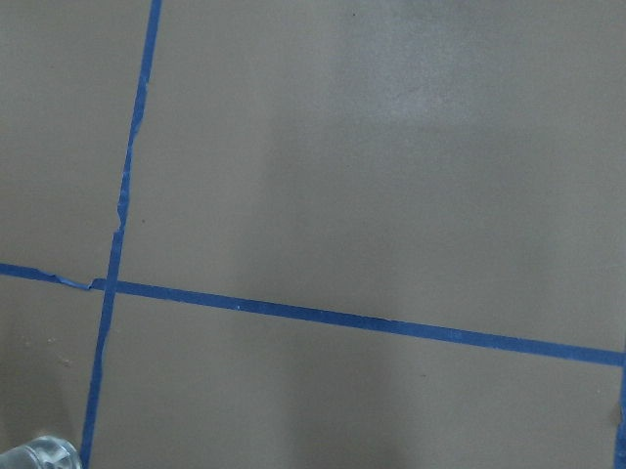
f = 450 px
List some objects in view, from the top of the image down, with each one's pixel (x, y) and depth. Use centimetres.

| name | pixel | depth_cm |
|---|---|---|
| blue tape | [25, 273] | 39.6 |
| blue tape | [111, 282] | 38.3 |
| blue tape | [398, 327] | 34.3 |

